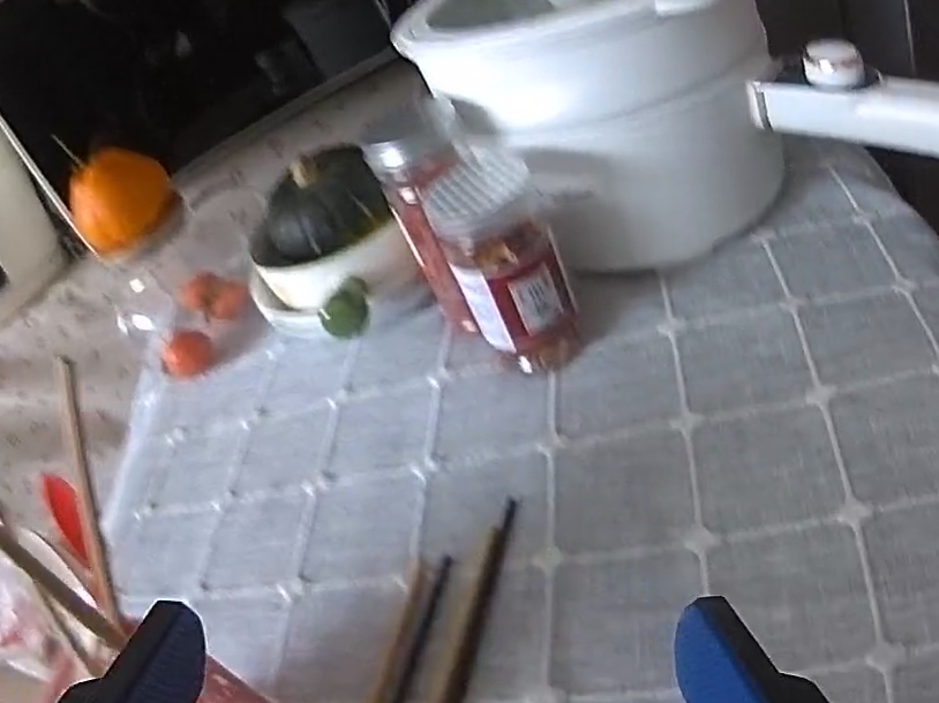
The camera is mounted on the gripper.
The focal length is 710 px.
If the robot pushed the red-labelled jar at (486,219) sideways toward the squash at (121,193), would it push to the left or right, as seen by the camera?
left

If a scanner read the photo column by column starting from the right, which would it reach first: the red-labelled jar or the squash?
the red-labelled jar

